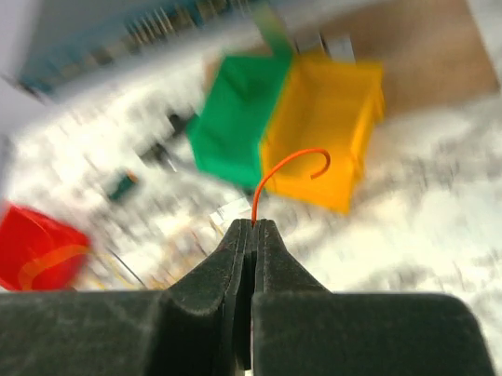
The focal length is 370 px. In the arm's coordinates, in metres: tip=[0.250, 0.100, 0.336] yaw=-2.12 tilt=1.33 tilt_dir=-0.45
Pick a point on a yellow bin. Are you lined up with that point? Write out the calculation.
Yellow bin: at (329, 109)
Going straight down, the gripper lands at: (375, 306)
Gap right in the image ≈ -0.029 m
Gap up in the image ≈ 0.275 m
Image right, in the arm's axes = (cos(yaw), sin(yaw)) = (cos(-2.12), sin(-2.12)) = (-0.522, -0.853)
Image up, in the arm's axes = (-sin(yaw), cos(yaw)) = (0.853, -0.522)
Move = gap right × image right + gap up × image up = -0.029 × (-0.522, -0.853) + 0.275 × (0.853, -0.522) = (0.250, -0.119) m
New position = tip + move = (0.250, 0.100) + (0.250, -0.119) = (0.500, -0.019) m
Length of the move = √(0.250² + (-0.119)²) = 0.277 m
Lined up (within 0.02 m)? 0.277 ≥ 0.02, so no
